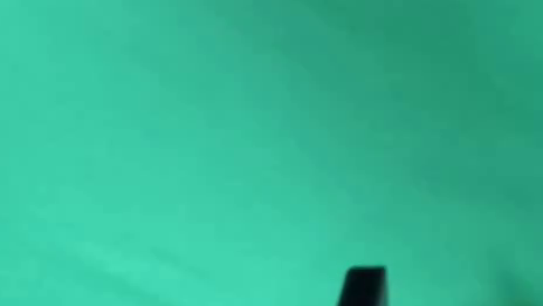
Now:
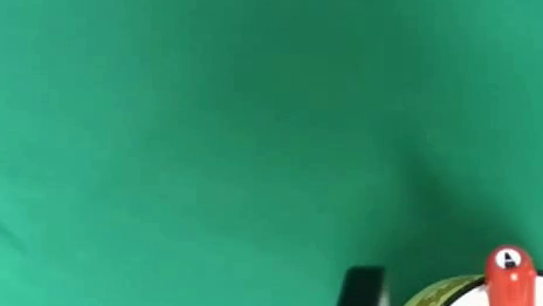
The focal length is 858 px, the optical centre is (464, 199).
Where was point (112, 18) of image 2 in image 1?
[291, 169]
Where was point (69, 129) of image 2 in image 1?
[258, 252]
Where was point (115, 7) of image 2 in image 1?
[293, 161]
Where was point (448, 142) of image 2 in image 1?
[533, 262]
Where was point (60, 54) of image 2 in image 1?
[253, 197]
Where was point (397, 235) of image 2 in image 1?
out of view
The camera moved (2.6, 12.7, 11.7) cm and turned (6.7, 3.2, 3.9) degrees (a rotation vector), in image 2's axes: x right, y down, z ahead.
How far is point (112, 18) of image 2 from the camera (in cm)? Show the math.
Same point in image 1: (291, 169)
Lens distortion: small
With the camera's turn undone = (291, 169) rotated by (-6.7, -3.2, -3.9) degrees = (242, 283)
Disparity in y = 283 − 18 = 265 px
Pixels from centre = 283 − 199 = 84 px
Depth = (focal length × move down − pixels from centre × move ahead) ÷ disparity = (858 × 12.7 − 84 × 11.7) ÷ 265 = (10896.6 − 982.8) ÷ 265 = 9913.8 ÷ 265 = 37.4 cm
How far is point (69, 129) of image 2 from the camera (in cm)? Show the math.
Same point in image 1: (258, 252)
Lens distortion: small
With the camera's turn undone = (258, 252) rotated by (-6.7, -3.2, -3.9) degrees = (211, 372)
Disparity in y = 372 − 129 = 243 px
Pixels from centre = 372 − 199 = 173 px
Depth = (focal length × move down − pixels from centre × move ahead) ÷ disparity = (858 × 12.7 − 173 × 11.7) ÷ 243 = (10896.6 − 2024.1) ÷ 243 = 8872.5 ÷ 243 = 36.5 cm
